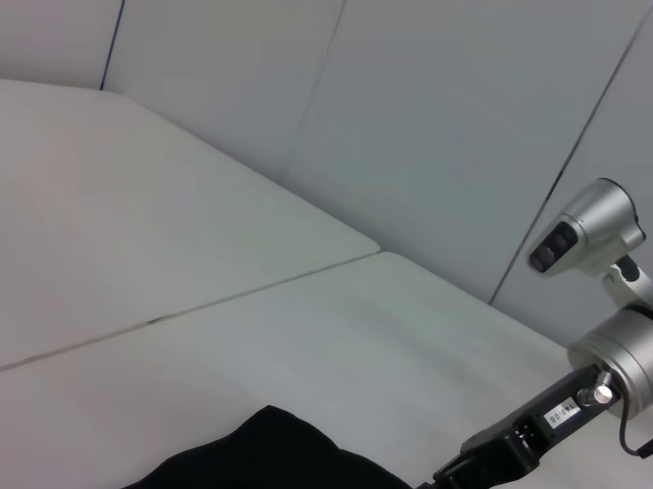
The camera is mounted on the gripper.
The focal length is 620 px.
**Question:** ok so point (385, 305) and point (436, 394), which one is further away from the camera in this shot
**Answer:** point (385, 305)

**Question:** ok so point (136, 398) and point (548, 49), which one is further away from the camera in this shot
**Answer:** point (548, 49)

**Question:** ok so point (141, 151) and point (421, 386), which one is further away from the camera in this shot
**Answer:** point (141, 151)

